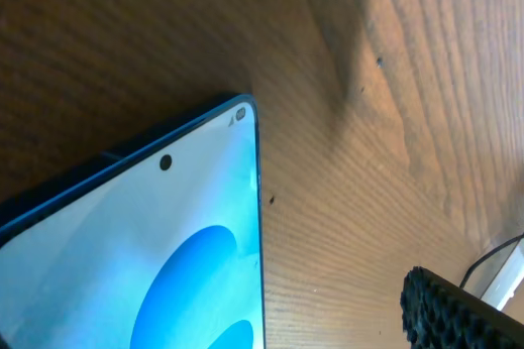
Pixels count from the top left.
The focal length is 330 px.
end effector tip to the phone seen at 114,268 distance (inches): 1.5
